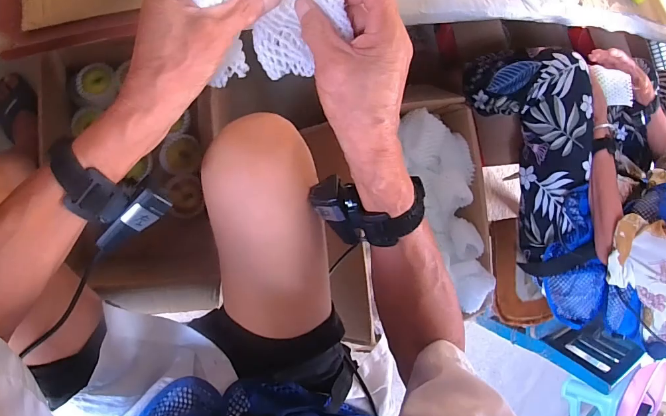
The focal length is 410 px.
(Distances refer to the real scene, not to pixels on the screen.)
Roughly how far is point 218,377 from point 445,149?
1.765ft

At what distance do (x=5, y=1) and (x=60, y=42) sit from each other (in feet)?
0.31

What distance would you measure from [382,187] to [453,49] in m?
0.76

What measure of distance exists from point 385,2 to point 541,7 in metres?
0.53

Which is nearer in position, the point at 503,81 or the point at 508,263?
the point at 503,81

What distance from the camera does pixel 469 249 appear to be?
2.403 feet

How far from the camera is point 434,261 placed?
1.181 ft

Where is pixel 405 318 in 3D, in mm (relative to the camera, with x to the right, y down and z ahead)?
(74, 106, 383)

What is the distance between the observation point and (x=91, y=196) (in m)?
0.24

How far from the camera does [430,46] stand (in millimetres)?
977

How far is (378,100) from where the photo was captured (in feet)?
0.92

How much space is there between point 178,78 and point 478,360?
111.3 centimetres

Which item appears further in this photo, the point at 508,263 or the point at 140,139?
the point at 508,263

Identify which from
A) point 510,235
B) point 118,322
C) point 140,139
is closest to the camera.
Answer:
point 140,139

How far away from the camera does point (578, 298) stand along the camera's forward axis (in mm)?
652

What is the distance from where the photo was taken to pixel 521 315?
0.78 meters

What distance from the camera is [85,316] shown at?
36.1cm

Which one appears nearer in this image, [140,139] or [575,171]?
[140,139]

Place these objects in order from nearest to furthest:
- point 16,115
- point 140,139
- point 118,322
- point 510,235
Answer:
1. point 140,139
2. point 118,322
3. point 16,115
4. point 510,235

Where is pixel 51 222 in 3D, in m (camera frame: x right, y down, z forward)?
(-0.191, 0.013, 0.232)

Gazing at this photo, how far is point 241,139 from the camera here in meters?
0.34

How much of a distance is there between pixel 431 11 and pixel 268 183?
13.67 inches

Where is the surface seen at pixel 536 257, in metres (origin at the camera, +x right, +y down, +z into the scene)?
(0.395, 0.098, 0.709)
